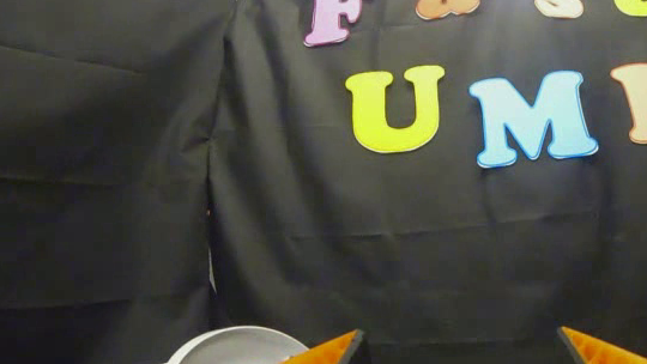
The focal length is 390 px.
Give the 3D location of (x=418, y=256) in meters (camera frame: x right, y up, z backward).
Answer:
(0.282, -0.266, -1.146)

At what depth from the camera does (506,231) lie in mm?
1048

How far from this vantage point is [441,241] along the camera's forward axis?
112.4 cm

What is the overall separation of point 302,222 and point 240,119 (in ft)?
1.648

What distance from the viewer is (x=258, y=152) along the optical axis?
1.361 m

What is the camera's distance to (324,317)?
1238 mm

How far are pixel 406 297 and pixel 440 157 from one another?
51.9 cm

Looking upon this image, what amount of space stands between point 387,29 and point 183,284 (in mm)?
1281

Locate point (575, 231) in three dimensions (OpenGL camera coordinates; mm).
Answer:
(730, -184, -959)

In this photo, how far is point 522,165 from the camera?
41.04 inches

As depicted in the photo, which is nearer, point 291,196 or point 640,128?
point 640,128

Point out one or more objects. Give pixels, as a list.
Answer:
- white lid (230, 359)

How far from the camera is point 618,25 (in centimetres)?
94.6

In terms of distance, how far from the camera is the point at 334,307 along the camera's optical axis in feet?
4.031

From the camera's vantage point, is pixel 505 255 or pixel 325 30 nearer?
pixel 505 255

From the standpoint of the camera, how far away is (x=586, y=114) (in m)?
0.976

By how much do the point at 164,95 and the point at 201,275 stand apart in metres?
0.739
